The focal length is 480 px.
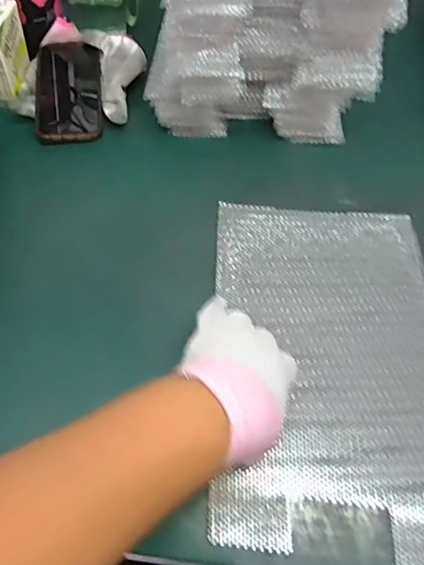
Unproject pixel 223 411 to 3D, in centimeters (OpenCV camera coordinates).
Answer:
(0.5, 7.7, 29.6)

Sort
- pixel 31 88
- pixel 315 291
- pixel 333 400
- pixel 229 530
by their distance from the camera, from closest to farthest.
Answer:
pixel 229 530
pixel 333 400
pixel 315 291
pixel 31 88

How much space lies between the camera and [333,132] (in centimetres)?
59.6

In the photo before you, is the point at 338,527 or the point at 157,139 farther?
the point at 157,139

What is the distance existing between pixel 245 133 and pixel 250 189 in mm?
68

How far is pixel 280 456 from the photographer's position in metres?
0.417

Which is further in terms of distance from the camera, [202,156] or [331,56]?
[202,156]

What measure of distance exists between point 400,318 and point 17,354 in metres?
0.360

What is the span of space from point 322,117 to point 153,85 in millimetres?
195

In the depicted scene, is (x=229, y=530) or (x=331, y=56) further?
(x=331, y=56)

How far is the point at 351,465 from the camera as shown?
1.387 ft

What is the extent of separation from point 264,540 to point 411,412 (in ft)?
0.538

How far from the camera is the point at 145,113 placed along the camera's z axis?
58.6 cm

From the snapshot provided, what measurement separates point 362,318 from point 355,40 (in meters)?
0.265

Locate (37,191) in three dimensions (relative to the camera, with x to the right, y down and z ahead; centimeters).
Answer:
(-21.4, -11.1, 56.2)

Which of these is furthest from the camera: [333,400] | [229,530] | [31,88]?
[31,88]

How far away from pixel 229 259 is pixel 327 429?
0.585ft

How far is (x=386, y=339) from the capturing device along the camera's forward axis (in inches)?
18.65

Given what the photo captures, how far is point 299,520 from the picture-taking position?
1.295ft

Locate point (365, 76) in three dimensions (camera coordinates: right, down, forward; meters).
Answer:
(0.147, -0.204, 0.515)

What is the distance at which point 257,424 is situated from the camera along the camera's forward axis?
30.9cm

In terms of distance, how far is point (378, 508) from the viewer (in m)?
0.407

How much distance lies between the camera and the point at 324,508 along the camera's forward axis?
1.319 ft
